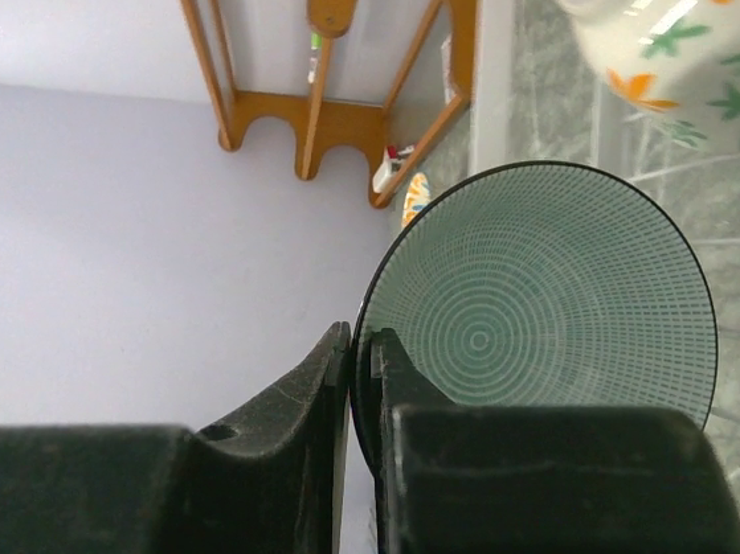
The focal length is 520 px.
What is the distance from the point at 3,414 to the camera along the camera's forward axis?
2.783 feet

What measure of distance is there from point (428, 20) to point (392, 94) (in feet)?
0.732

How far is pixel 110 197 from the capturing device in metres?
0.903

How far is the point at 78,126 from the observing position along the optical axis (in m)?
0.897

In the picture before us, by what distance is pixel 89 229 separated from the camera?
89.4 centimetres

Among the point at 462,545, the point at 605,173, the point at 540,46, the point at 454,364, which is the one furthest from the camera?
the point at 540,46

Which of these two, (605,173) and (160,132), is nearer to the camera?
(605,173)

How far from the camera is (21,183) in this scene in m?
0.876

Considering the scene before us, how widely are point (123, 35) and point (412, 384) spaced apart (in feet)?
2.666

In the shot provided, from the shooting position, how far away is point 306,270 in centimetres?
95.6

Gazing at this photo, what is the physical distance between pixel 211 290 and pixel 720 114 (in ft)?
2.876

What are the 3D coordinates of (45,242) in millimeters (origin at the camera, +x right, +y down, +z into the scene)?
(-543, -58, 878)

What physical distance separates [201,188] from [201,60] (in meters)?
0.345

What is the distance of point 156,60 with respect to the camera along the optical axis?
796mm

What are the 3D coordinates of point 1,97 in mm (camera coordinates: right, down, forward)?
(-615, -301, 875)

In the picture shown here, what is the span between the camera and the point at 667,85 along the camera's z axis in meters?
0.137

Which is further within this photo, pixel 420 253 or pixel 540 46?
pixel 540 46

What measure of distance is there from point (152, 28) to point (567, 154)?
2.060 ft

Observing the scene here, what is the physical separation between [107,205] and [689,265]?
938 millimetres

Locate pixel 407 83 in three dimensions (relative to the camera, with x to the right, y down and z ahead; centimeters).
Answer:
(5.9, -30.4, 81.1)

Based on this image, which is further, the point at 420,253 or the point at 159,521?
the point at 420,253

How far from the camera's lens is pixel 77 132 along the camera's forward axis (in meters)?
0.896

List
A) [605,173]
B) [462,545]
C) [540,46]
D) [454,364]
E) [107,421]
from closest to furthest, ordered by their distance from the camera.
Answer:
[462,545]
[605,173]
[454,364]
[540,46]
[107,421]
